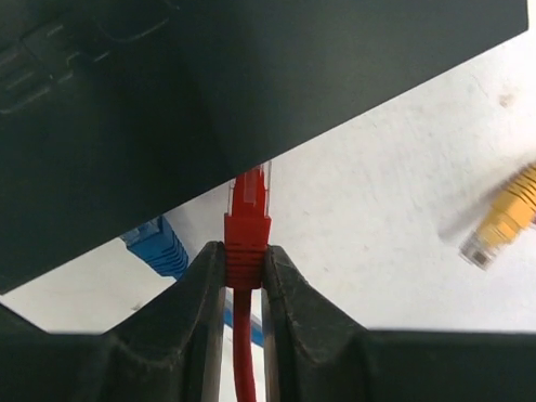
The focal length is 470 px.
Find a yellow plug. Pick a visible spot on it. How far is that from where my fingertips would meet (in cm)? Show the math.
Where the fingertips would meet: pixel (242, 251), depth: about 14.9 cm
Yellow plug: pixel (518, 204), depth: about 17.7 cm
Forward = object depth - fingertip depth = 17.7 - 14.9 = 2.8 cm
Right of the fingertips: about 10.4 cm
Down from the fingertips: about -1.4 cm
Straight-line distance = sqrt(forward^2 + right^2 + down^2) = sqrt(2.8^2 + 10.4^2 + (-1.4)^2) = 10.9 cm
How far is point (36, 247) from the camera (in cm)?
12.5
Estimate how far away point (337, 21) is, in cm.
10.1
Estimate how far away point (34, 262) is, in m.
0.13
